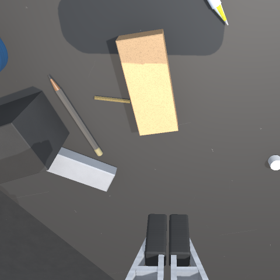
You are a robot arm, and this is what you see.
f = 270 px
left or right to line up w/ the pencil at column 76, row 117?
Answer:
left
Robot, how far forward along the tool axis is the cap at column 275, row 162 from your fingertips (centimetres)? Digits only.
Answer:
19.6
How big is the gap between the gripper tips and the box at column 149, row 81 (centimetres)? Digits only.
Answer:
18.7
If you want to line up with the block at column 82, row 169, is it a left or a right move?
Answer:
left
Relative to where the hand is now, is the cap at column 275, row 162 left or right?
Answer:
right
